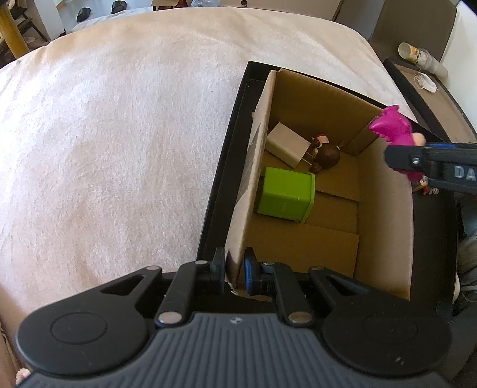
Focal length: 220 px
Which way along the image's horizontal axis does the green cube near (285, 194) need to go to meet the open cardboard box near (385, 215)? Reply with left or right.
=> Right
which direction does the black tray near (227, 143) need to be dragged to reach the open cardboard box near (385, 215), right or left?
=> Right
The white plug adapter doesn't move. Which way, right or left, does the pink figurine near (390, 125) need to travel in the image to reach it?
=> Left
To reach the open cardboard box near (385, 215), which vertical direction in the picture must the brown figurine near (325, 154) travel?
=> Down
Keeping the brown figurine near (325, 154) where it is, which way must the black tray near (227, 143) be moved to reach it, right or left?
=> Right
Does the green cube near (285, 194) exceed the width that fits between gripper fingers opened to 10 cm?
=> No
